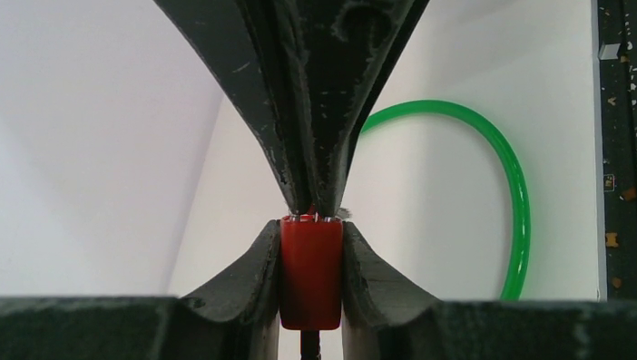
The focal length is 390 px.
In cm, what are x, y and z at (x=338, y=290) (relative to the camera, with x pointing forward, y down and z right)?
(10.8, 3.1, 0.5)

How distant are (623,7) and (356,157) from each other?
269 millimetres

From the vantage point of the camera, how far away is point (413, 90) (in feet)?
1.380

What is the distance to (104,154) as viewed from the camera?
711 mm

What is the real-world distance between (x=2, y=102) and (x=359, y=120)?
2.468ft

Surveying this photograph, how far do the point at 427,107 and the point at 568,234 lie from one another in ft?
0.579

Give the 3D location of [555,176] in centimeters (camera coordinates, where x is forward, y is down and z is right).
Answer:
(28.2, -0.3, 17.3)

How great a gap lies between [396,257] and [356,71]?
1.044 feet

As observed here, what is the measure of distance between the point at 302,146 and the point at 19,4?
802 millimetres

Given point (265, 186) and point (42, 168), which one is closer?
point (265, 186)

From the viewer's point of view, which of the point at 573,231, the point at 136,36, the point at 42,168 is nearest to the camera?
the point at 573,231

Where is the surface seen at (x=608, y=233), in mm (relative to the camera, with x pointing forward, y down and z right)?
(248, 34, 186)

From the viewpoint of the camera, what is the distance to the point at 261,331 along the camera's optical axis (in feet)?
0.273

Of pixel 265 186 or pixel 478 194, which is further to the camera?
pixel 265 186

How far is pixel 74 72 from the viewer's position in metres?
0.694

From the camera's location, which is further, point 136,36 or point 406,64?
point 136,36

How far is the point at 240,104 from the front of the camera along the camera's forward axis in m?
0.083

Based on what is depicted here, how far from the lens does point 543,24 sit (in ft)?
1.079

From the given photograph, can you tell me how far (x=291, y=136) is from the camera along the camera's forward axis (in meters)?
0.090

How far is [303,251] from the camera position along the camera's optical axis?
0.107 meters

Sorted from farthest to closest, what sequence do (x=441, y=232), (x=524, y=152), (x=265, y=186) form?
(x=265, y=186) > (x=441, y=232) > (x=524, y=152)

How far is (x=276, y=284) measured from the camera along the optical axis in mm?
106

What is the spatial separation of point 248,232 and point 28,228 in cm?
36.5
